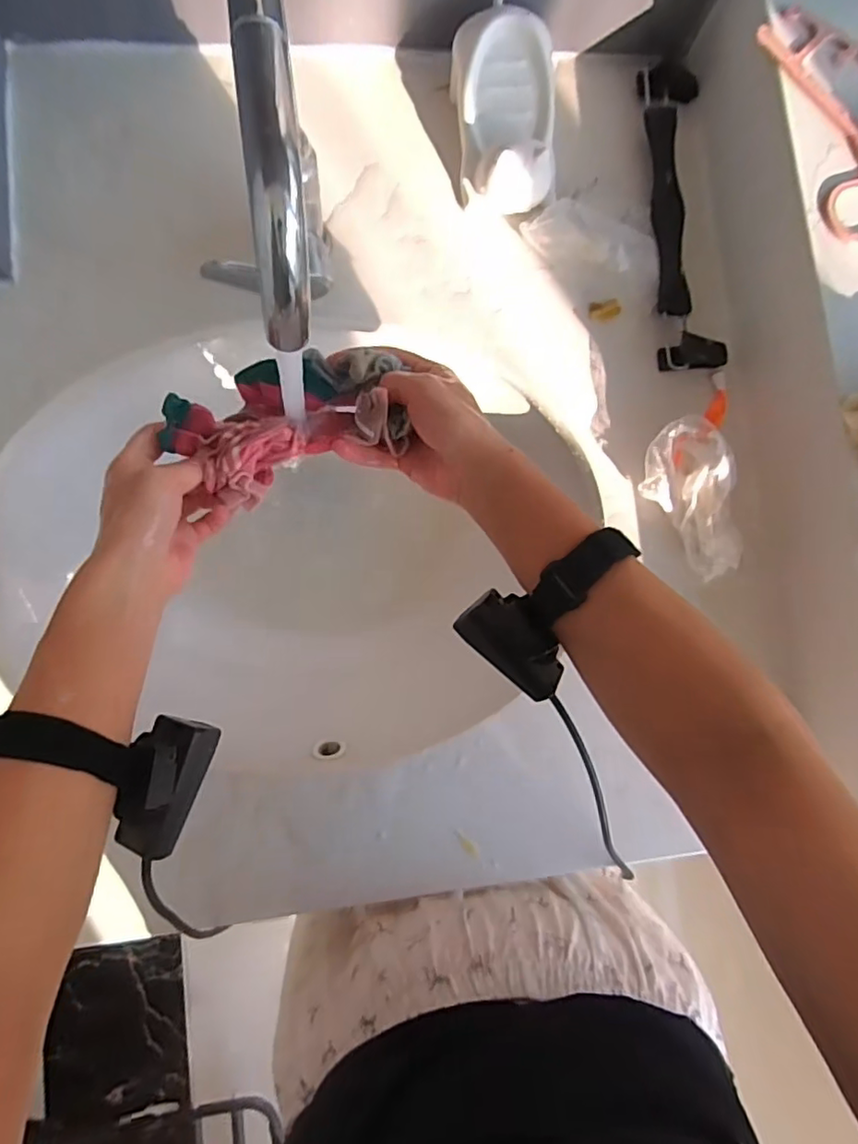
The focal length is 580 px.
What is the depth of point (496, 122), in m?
0.454
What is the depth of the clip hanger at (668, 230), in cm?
51.6
